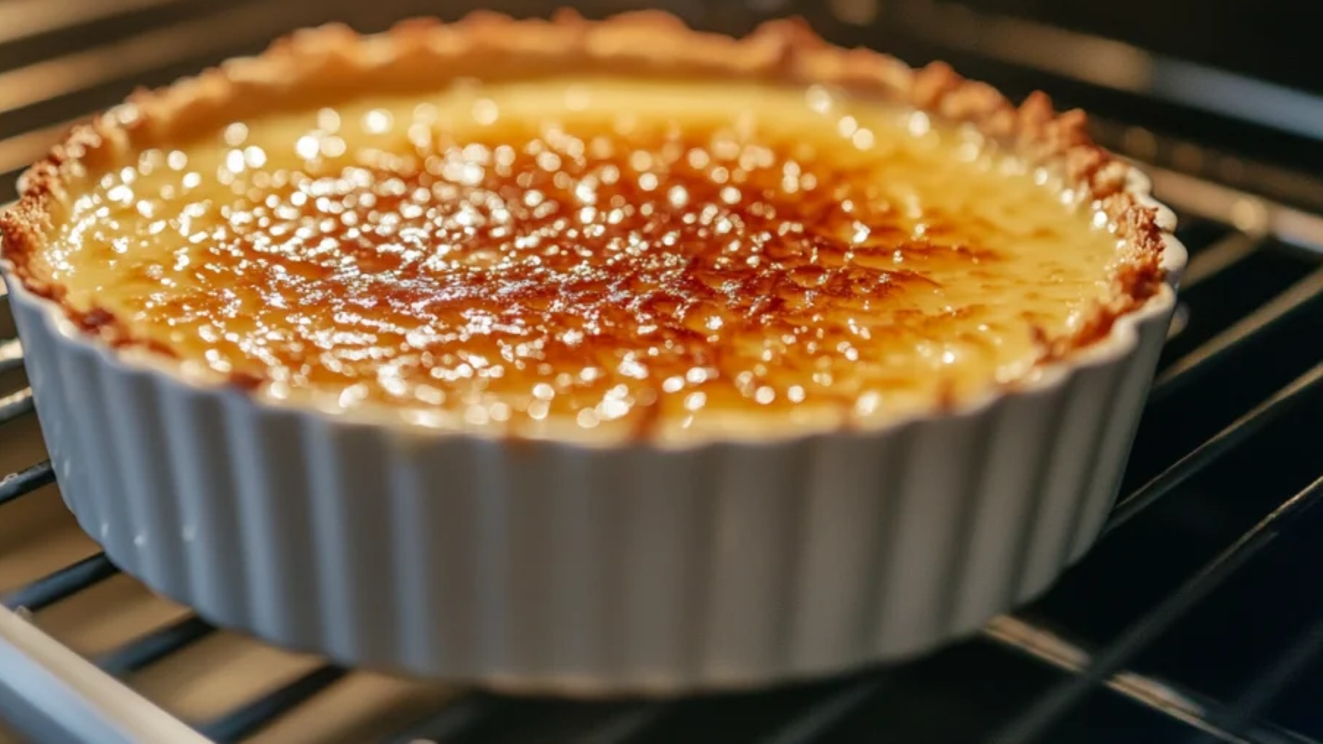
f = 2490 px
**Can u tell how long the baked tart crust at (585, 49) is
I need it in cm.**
roughly 21.2 cm

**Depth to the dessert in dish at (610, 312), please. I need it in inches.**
roughly 16.3 in

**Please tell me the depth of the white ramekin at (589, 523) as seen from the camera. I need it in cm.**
roughly 35.9 cm

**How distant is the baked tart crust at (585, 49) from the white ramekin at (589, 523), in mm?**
roughly 185 mm

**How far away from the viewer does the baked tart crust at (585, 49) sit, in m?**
roughly 0.525 m

